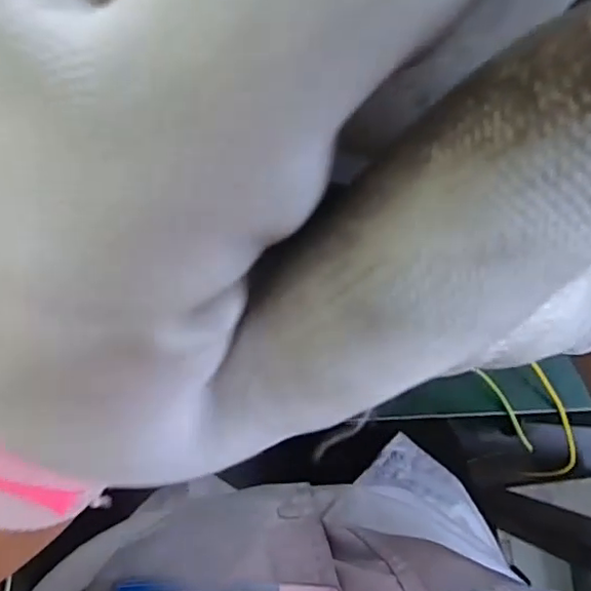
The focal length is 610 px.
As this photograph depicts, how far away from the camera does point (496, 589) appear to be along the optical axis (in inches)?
9.01

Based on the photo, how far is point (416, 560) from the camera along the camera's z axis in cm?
25.8

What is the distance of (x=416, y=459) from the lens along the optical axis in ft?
1.595

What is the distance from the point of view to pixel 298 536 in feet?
0.991

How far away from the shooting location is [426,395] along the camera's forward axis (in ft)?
1.273

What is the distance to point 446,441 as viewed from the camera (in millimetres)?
556

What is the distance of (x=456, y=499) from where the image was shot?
0.478 metres

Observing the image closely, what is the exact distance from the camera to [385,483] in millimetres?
454

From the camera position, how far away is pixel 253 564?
0.872ft

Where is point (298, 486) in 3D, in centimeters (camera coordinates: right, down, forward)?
(0.0, 12.2, 36.9)
